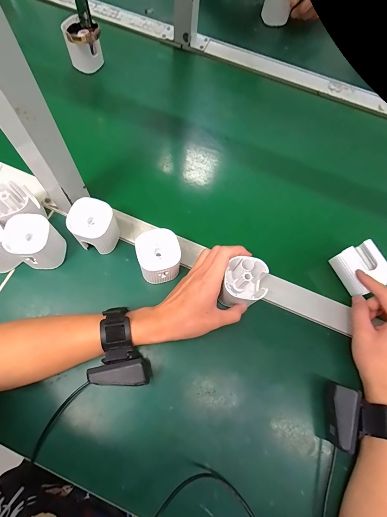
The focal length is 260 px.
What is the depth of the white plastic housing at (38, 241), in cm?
36.0
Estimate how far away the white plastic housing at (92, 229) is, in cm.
36.9
